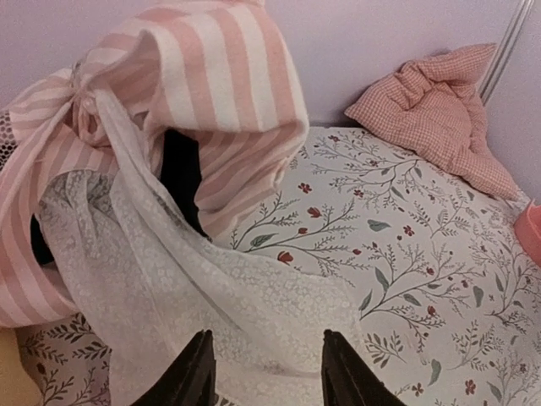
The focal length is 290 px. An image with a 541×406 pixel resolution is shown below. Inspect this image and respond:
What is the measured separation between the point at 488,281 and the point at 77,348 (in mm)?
449

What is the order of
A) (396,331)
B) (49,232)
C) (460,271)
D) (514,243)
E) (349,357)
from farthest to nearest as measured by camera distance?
(514,243) > (460,271) > (396,331) > (49,232) > (349,357)

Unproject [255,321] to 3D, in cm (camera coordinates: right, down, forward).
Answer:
(-0.9, 8.7, 19.2)

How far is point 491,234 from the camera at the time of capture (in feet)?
1.189

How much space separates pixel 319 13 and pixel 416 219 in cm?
32.1

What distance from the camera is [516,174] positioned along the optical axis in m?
0.562

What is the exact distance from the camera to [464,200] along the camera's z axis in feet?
1.345

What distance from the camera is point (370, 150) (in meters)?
0.446

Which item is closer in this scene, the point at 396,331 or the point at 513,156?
the point at 396,331

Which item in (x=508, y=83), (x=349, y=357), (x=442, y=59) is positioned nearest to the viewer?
(x=349, y=357)

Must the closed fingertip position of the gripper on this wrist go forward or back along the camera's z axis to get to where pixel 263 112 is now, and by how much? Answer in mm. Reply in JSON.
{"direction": "forward", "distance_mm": 28}

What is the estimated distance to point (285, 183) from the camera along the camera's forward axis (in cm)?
34.3

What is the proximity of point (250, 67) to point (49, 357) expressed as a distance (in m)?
0.237

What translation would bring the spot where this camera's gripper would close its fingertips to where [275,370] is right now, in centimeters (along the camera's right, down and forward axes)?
(0.5, 6.8, 8.4)

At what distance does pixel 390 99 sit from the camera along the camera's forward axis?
18.31 inches

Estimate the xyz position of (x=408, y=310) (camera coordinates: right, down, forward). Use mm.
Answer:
(138, 110, 246)

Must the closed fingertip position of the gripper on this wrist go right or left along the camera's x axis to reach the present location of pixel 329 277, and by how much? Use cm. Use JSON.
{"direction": "right", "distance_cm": 5.7}

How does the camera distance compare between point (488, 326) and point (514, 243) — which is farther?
point (514, 243)

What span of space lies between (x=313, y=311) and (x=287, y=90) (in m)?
0.175

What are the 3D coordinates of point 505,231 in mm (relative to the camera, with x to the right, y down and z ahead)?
(410, 55, 378)

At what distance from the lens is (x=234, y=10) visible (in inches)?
4.11

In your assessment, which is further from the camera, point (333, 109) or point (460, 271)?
point (333, 109)

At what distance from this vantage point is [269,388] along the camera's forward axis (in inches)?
6.65

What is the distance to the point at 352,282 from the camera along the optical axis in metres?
0.261

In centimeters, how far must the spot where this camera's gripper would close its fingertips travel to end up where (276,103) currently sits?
9.7

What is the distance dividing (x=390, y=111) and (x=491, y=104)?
0.439 meters

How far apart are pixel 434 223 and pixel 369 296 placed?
6.78 inches
